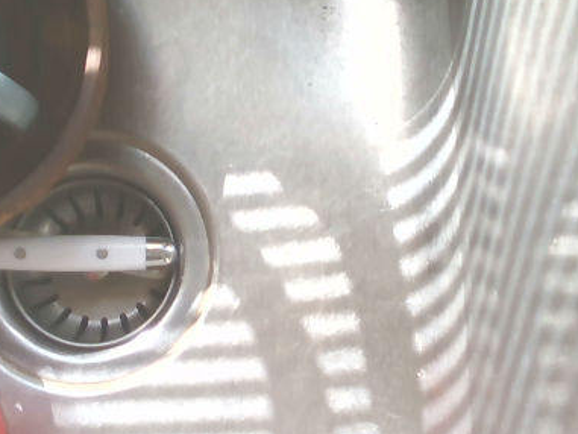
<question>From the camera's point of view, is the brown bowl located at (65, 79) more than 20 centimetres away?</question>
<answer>Yes.</answer>
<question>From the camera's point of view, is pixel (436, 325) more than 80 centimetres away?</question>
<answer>No.</answer>
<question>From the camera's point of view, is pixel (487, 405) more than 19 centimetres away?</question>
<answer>Yes.</answer>
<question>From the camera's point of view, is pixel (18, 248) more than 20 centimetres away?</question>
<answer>Yes.</answer>
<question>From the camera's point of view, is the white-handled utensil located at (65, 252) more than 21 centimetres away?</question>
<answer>Yes.</answer>
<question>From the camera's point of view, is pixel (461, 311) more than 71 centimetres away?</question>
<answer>No.</answer>
